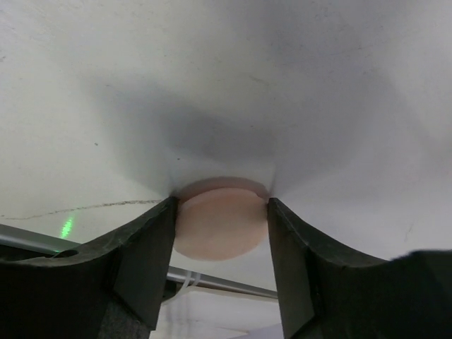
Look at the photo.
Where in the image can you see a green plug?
I don't see the green plug anywhere in the frame.
Give a pixel on the peach round puff, and its distance along the optical axis in centimeters.
(219, 234), 14.9 centimeters
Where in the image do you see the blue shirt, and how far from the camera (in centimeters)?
The camera can't see the blue shirt from here.
